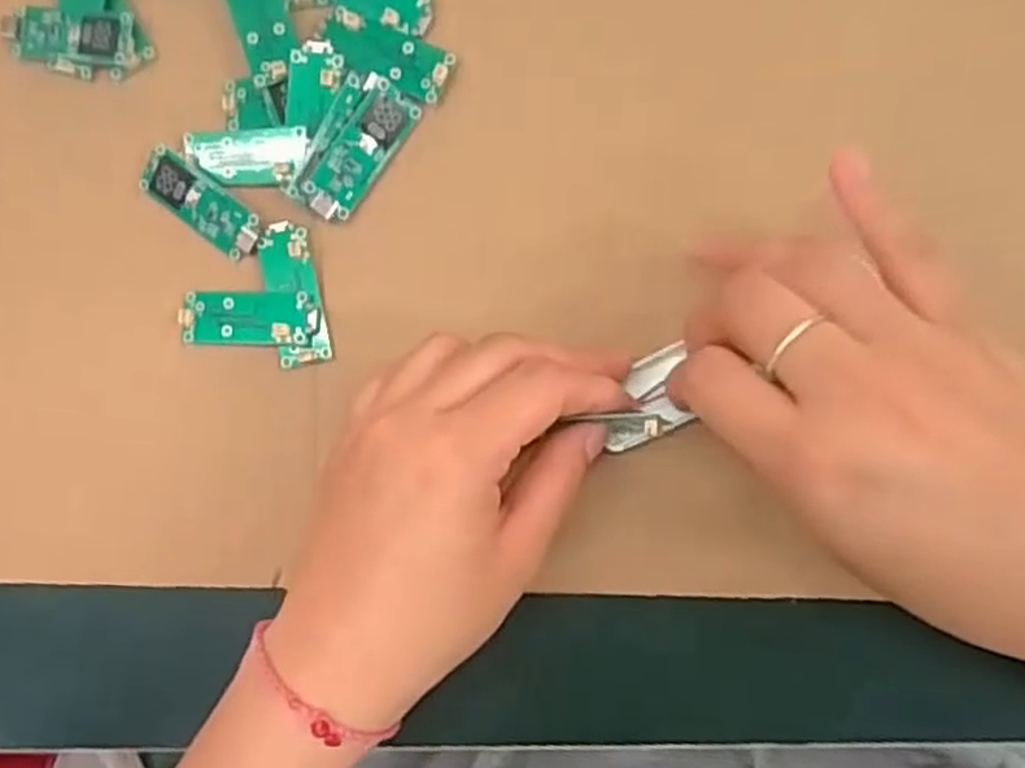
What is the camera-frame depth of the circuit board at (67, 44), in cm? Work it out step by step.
Edges: (5, 39), (150, 49)
Physical size across the view ≈ 5.5 cm
Size in the image = √((150 - 5)² + (49 - 39)²) = 145 px
Focal length ≈ 890 px
Distance = focal length · physical size / size in the image = 890 · 5.5 / 145 = 33.8 cm
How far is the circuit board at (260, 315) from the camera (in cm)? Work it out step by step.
Edges: (180, 316), (318, 320)
Physical size across the view ≈ 5.0 cm
Size in the image = √((318 - 180)² + (320 - 316)²) = 138 px
Distance = focal length · physical size / size in the image = 890 · 5.0 / 138 = 32.2 cm
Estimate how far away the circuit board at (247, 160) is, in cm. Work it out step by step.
Edges: (183, 152), (311, 141)
Physical size across the view ≈ 4.6 cm
Size in the image = √((311 - 183)² + (152 - 141)²) = 128 px
Distance = focal length · physical size / size in the image = 890 · 4.6 / 128 = 32.0 cm
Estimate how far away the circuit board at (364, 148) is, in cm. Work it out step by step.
Edges: (393, 88), (309, 210)
Physical size across the view ≈ 5.2 cm
Size in the image = √((393 - 309)² + (210 - 88)²) = 148 px
Distance = focal length · physical size / size in the image = 890 · 5.2 / 148 = 31.3 cm
